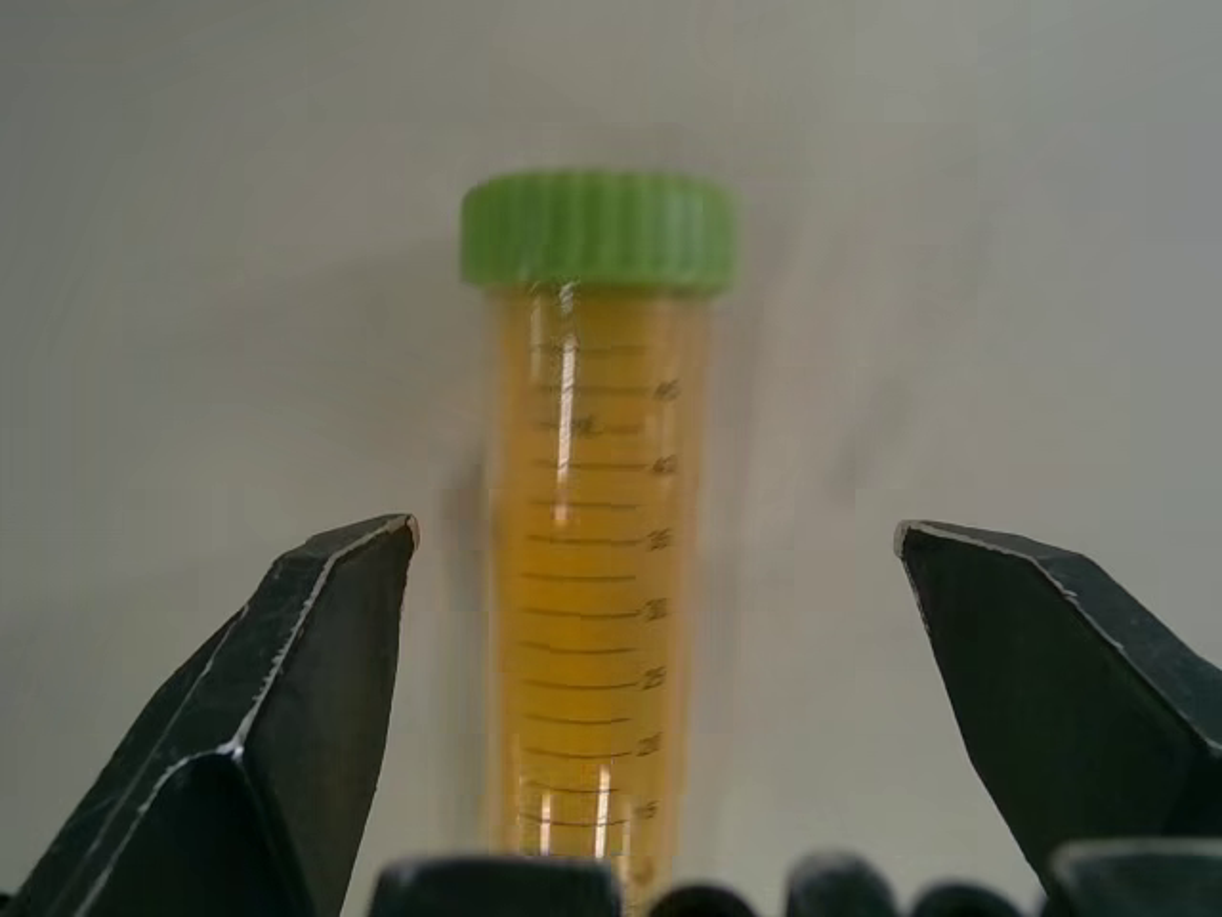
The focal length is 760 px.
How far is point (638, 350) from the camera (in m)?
0.10
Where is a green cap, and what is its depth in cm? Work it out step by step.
Position in the image: (537, 228)
Endpoints: (462, 226), (733, 233)
Apparent span = sqrt((733 - 462)^2 + (233 - 226)^2) = 271 px
Physical span: about 3.7 cm
Depth = focal length * physical span / apparent span = 760 * 3.7 / 271 = 10.4 cm
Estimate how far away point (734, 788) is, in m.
0.13
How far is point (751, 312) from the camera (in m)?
0.12
